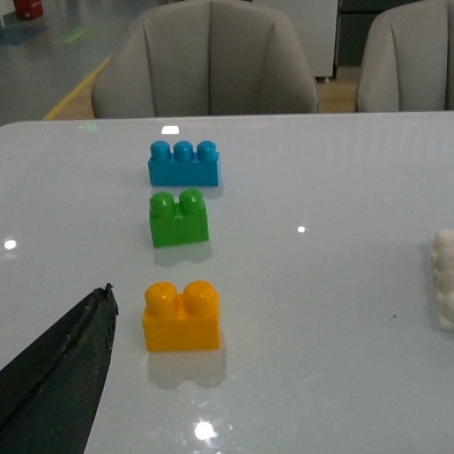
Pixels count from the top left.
Before approaching the block at pixel (180, 321), the arm must first move 0.064m to the left and 0.218m down.
The axial distance from the jaws to the block at pixel (180, 321) is 0.194m.
